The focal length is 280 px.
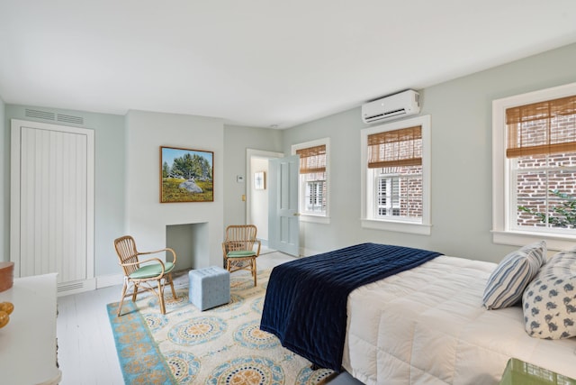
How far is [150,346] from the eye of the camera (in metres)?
2.47

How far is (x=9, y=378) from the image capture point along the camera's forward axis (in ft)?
2.77

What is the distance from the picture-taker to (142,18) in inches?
79.1

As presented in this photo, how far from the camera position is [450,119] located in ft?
11.1

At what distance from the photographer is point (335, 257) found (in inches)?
106

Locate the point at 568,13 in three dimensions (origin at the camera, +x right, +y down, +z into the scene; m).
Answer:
(2.08, -1.33, 2.09)

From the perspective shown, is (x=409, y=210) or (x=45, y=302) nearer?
(x=45, y=302)

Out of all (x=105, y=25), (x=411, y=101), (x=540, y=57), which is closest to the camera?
(x=105, y=25)

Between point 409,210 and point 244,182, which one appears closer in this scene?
point 409,210

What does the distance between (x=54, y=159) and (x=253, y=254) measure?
301cm

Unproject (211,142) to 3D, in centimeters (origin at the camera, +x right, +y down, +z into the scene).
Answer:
(-129, -83, 470)

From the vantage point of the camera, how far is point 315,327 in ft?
6.43

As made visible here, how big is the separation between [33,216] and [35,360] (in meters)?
3.75

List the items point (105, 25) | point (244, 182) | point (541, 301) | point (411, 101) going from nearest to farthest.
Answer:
point (541, 301), point (105, 25), point (411, 101), point (244, 182)

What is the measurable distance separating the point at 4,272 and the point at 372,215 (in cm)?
398

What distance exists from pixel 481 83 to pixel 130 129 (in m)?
4.50

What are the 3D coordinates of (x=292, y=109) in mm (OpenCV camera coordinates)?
(78, -1302, 4426)

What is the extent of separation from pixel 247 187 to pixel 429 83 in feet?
11.7

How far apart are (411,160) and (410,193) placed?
1.50 feet

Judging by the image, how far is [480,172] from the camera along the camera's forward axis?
10.3 ft

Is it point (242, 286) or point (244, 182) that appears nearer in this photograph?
point (242, 286)

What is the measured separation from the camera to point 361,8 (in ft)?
6.45

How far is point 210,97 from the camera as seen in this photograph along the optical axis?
147 inches
